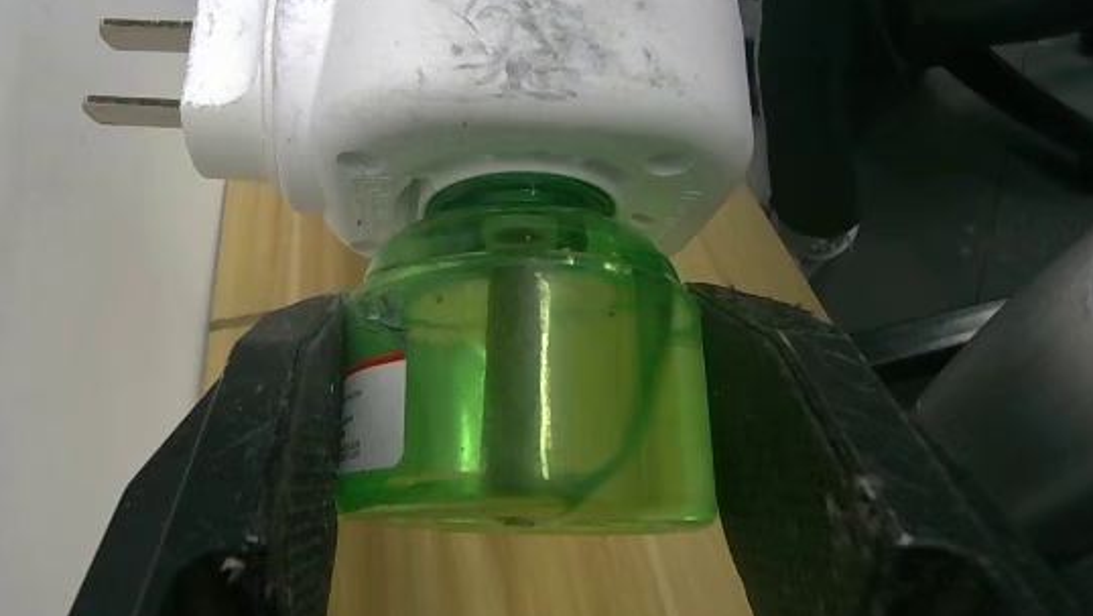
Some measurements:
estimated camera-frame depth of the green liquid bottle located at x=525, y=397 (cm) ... 7.5
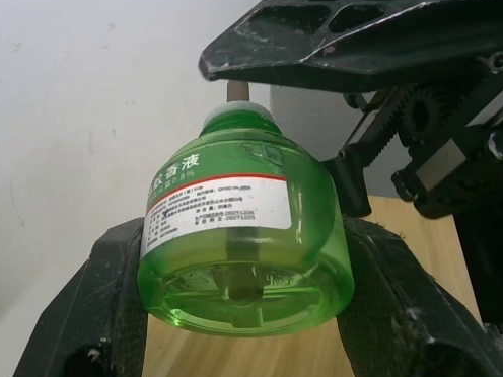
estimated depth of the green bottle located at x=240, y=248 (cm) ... 6.4
